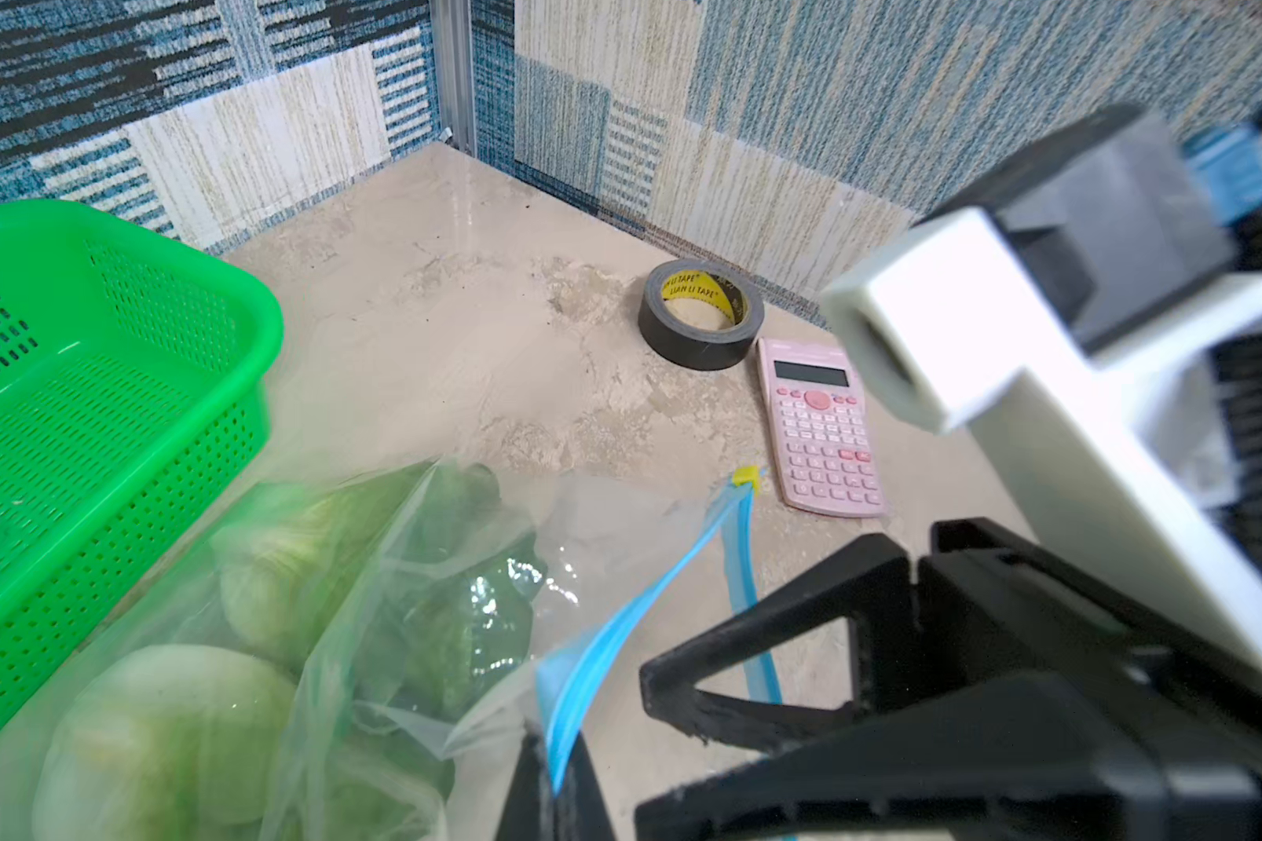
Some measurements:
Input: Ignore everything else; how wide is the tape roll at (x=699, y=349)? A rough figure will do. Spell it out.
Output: Ten centimetres.
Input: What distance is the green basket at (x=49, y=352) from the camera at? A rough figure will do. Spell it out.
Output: Forty centimetres.
